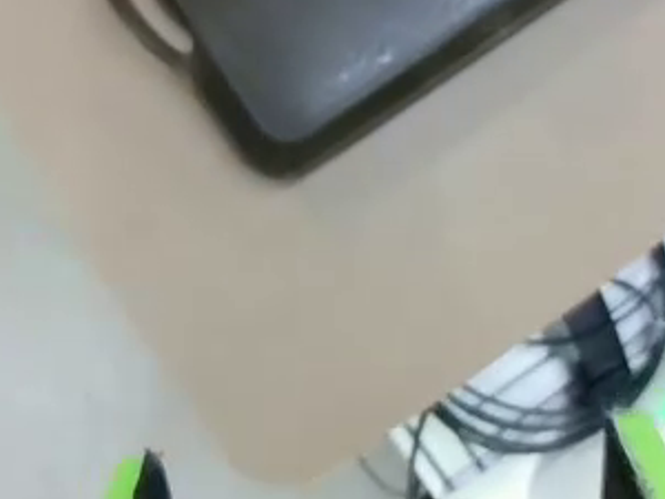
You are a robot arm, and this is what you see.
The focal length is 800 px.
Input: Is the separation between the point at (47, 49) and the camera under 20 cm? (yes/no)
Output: no
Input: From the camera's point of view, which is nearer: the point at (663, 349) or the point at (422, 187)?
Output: The point at (422, 187), by the look of it.
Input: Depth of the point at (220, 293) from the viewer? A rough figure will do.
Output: It's about 49 cm away.
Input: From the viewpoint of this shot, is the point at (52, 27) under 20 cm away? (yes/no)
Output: no
